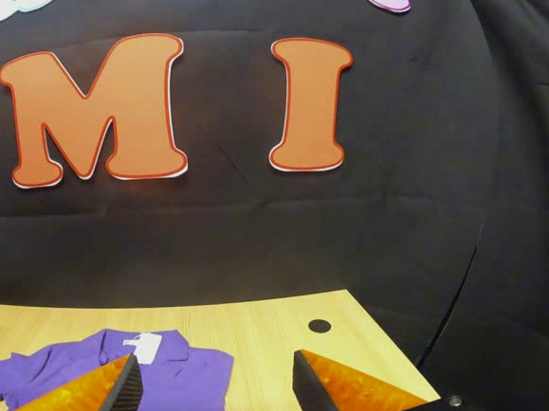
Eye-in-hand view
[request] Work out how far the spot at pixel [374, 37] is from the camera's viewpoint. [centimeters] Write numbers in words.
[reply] fifty-one centimetres
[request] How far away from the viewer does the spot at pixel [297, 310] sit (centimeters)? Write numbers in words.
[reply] seventy-three centimetres
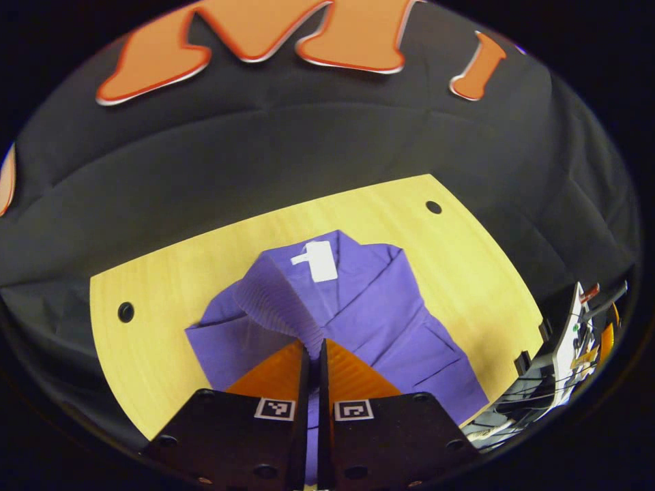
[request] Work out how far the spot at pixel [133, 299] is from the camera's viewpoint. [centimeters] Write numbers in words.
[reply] thirty-four centimetres
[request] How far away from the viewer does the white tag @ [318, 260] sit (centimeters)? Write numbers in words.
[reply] forty-six centimetres
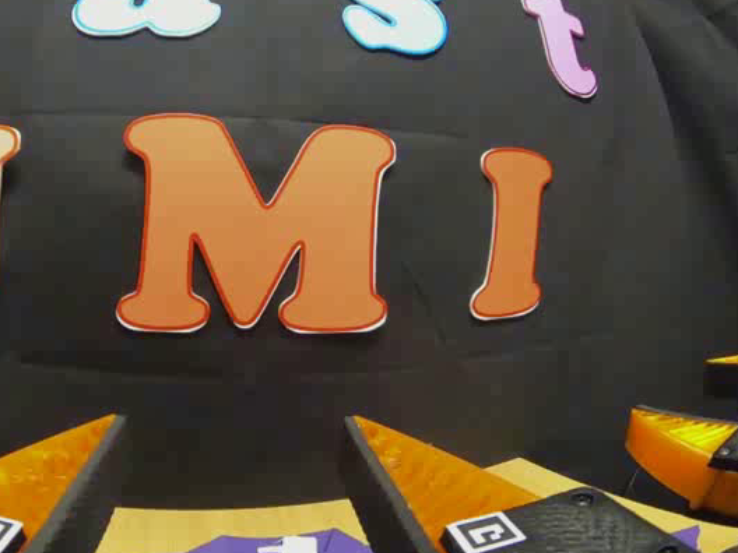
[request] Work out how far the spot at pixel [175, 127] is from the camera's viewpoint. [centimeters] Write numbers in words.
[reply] fifty-two centimetres
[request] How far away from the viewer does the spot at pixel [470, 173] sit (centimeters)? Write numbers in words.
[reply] sixty-eight centimetres
